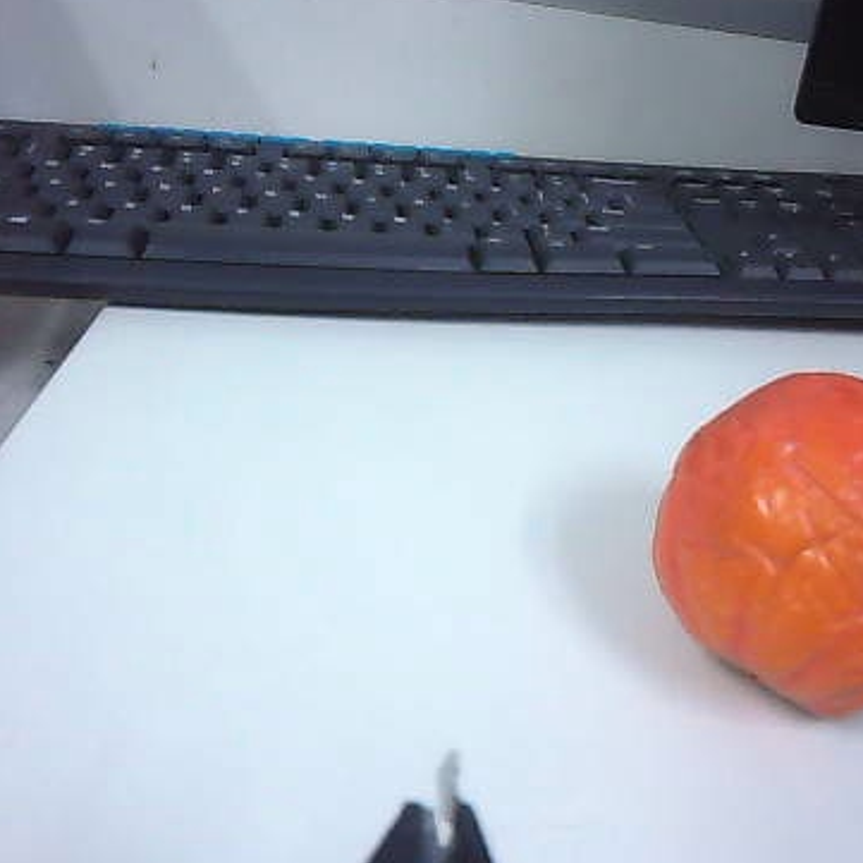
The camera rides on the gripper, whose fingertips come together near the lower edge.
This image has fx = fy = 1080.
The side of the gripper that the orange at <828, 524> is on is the right.
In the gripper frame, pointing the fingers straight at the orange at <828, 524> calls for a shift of 2.5 inches right and 1.9 inches down.
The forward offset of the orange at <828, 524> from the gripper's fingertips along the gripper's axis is 4.5 inches.
